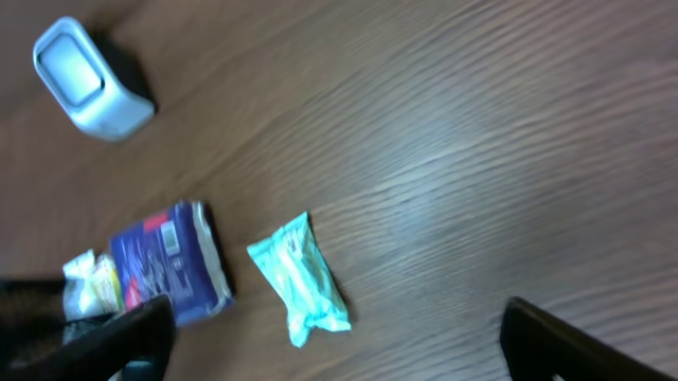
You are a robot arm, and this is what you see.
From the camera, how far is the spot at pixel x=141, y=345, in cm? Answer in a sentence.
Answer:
The camera sees the spot at pixel x=141, y=345 at a depth of 8.0cm.
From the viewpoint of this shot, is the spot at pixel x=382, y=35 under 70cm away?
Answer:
Yes.
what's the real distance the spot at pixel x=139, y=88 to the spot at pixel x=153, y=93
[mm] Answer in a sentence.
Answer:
The distance from the spot at pixel x=139, y=88 to the spot at pixel x=153, y=93 is 21mm.
